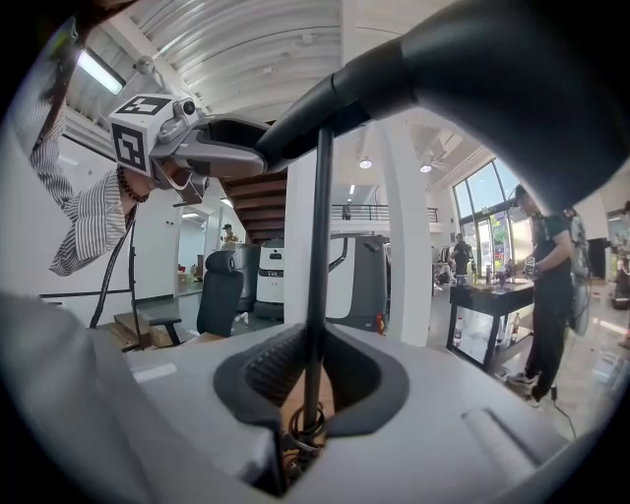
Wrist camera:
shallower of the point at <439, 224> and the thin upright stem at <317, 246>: thin upright stem at <317, 246>
